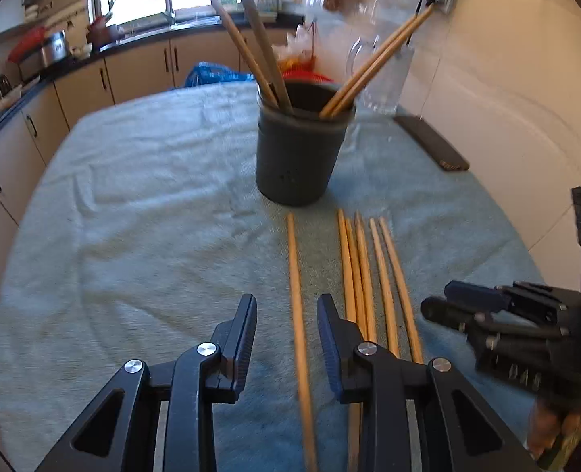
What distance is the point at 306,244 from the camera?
21.2 centimetres

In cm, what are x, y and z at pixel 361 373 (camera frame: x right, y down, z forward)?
(2.3, 4.5, 7.1)

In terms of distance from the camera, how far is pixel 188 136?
11.61 inches

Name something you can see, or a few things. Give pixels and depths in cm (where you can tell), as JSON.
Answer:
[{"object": "teal cloth", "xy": [128, 211], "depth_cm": 21.1}, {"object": "glass mug", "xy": [386, 78]}, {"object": "dark phone", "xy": [431, 142], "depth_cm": 35.7}, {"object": "tight group", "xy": [366, 276], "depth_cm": 19.4}, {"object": "dark grey holder cup", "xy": [296, 159], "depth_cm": 19.1}]

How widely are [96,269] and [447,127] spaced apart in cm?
70.7

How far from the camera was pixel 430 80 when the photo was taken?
472mm

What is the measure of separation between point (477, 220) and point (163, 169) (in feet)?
1.322

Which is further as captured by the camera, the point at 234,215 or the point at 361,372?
the point at 234,215

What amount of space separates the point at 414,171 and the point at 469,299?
210 millimetres

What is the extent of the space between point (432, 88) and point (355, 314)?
0.619 metres

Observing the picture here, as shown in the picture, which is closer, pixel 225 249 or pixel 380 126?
pixel 225 249

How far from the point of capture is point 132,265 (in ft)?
0.584

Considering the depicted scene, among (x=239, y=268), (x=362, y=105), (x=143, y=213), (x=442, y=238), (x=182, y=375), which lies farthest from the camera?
(x=362, y=105)

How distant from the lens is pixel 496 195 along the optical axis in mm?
396

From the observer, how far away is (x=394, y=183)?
0.282m

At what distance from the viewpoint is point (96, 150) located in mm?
269

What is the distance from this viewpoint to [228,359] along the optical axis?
75 mm

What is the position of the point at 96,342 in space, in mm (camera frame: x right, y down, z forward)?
(-147, 81, 133)
